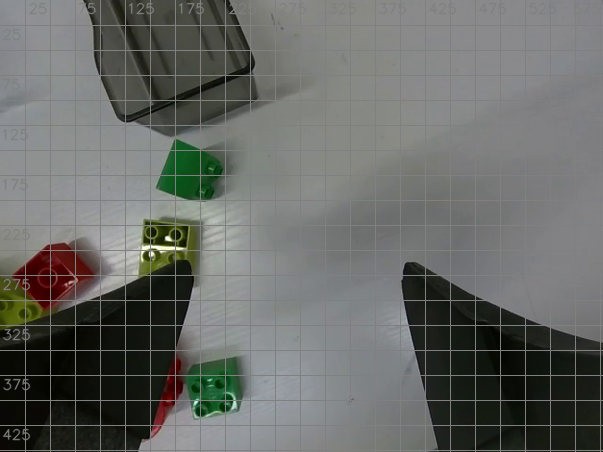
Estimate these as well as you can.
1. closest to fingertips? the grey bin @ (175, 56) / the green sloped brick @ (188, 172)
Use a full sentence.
Comparing distances from the fingertips to the grey bin @ (175, 56) and to the green sloped brick @ (188, 172), the shorter one belongs to the green sloped brick.
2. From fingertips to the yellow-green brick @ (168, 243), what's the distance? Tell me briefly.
Distance from the fingertips to the yellow-green brick @ (168, 243): 5.2 inches.
